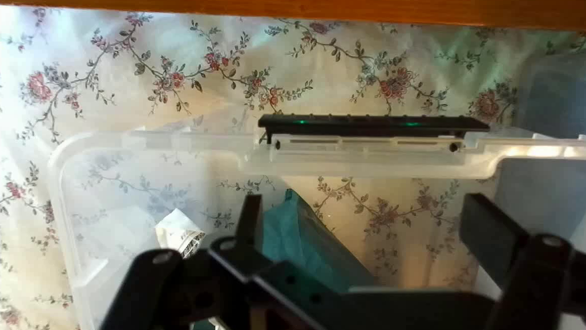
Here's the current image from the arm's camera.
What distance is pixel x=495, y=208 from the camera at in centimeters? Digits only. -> 14.1
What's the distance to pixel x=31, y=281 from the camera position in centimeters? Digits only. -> 51.0
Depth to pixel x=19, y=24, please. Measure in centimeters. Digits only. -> 41.9
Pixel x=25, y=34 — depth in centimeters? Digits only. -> 42.1
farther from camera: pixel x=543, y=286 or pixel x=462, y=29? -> pixel x=462, y=29
